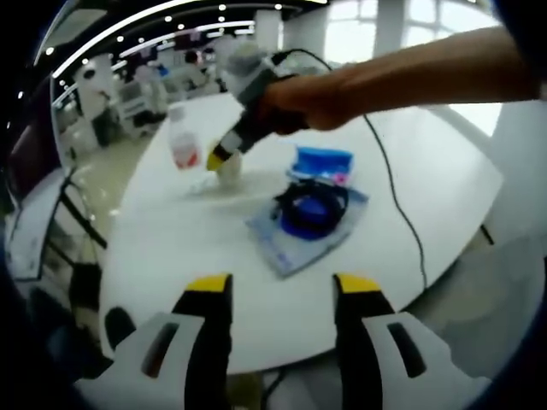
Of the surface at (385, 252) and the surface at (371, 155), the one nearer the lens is the surface at (385, 252).
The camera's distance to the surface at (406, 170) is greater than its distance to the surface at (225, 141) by 20.0 cm.
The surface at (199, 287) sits 8.7 cm from the camera.
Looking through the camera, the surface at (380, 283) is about 21.6 cm away.
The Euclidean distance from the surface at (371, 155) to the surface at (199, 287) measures 51.0 cm.
